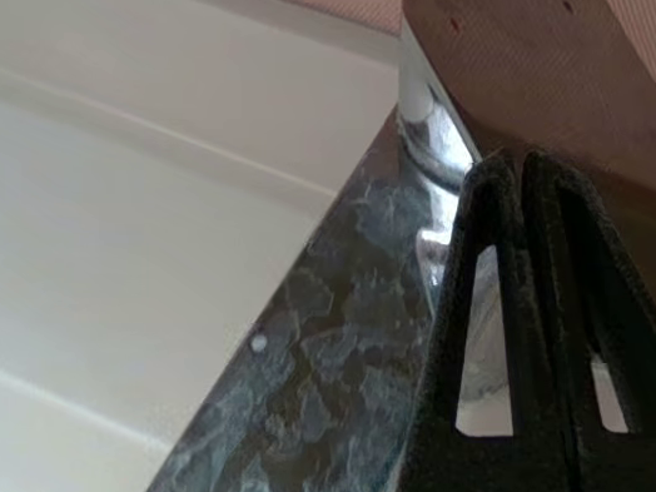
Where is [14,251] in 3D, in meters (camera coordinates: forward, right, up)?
(0.308, -0.109, -0.001)

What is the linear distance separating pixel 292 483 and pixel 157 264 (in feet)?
0.566

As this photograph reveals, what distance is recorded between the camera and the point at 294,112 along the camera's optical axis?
0.944 feet

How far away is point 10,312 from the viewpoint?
29.5 cm

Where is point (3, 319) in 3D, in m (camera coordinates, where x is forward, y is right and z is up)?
(0.294, -0.107, -0.025)

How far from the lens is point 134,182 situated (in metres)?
0.319

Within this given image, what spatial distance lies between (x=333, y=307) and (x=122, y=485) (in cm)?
16.1

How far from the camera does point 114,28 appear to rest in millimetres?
300

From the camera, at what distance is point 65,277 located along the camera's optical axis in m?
0.301

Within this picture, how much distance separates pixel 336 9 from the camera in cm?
25.4

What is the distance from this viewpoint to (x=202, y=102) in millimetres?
307

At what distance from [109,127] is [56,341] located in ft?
0.297

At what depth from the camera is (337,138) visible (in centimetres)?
28.7

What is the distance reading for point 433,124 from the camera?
155mm

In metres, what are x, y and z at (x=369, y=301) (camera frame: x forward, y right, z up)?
(0.151, 0.009, -0.010)
